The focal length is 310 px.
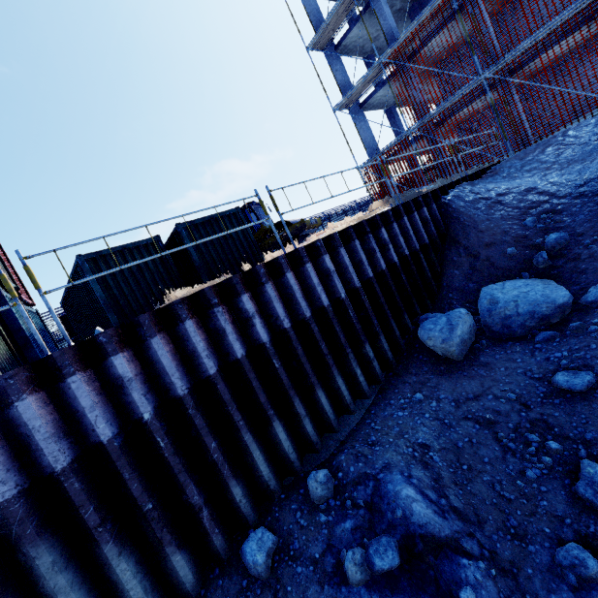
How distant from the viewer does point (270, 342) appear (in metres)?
5.30

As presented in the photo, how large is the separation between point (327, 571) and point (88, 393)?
3.69 m

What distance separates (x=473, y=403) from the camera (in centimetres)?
515

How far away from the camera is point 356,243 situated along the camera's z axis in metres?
6.80

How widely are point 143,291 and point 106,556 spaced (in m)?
7.35

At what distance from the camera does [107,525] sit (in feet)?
12.2

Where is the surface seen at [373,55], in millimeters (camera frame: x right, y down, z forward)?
(5565, -18099, 23129)

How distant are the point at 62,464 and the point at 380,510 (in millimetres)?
3982

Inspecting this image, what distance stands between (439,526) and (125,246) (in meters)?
10.2

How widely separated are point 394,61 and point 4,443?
2066cm

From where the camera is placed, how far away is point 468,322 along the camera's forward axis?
240 inches

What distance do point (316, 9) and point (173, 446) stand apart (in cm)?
2672

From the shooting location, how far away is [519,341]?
18.8 ft

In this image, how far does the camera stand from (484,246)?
795 cm

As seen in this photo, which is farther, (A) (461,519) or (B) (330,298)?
(B) (330,298)

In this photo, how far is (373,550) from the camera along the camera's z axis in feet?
12.3

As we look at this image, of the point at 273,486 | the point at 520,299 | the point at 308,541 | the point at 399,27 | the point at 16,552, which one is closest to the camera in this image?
the point at 16,552

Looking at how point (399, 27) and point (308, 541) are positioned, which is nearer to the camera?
point (308, 541)

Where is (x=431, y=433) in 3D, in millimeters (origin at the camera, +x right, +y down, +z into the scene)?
(2144, 2177, 4969)

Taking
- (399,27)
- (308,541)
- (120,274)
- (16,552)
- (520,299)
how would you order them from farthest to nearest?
1. (399,27)
2. (120,274)
3. (520,299)
4. (308,541)
5. (16,552)

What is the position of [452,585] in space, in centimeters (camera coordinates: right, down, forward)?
(173, 325, 347)

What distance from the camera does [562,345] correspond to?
5.08 metres

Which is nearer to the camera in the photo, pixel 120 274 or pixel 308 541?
pixel 308 541
